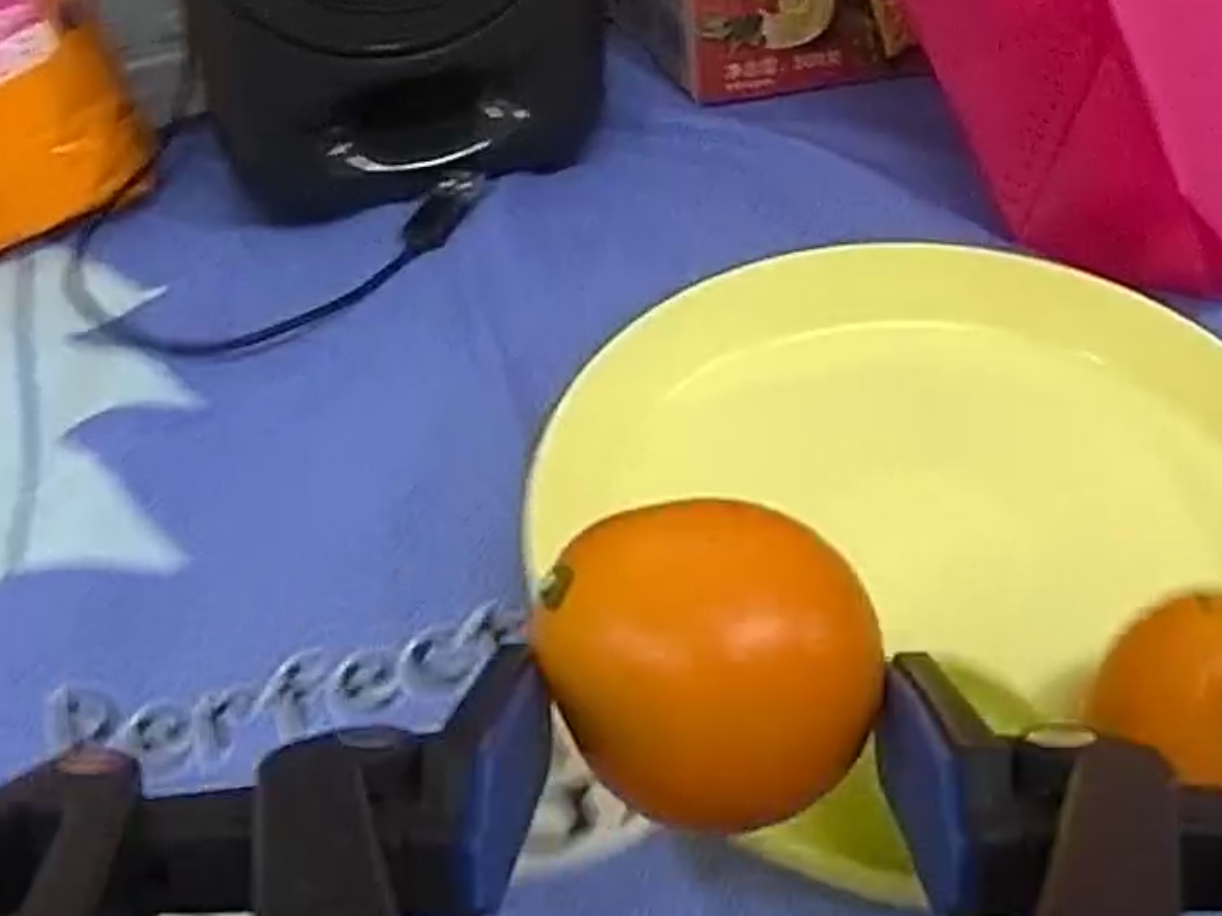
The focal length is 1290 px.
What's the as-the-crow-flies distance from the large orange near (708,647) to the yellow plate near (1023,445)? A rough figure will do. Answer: about 19 cm
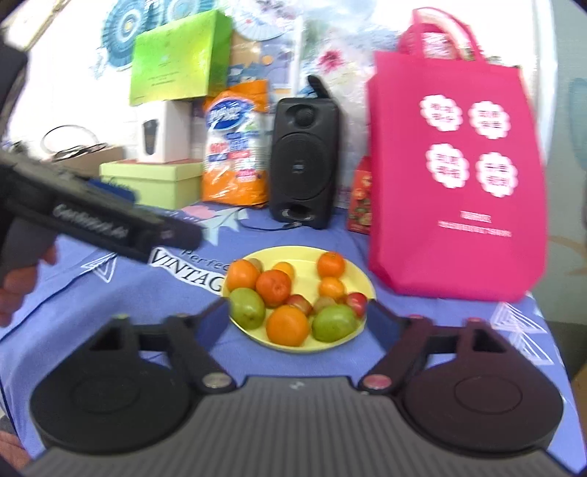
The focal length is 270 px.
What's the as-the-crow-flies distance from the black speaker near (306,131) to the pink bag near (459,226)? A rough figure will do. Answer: about 29 cm
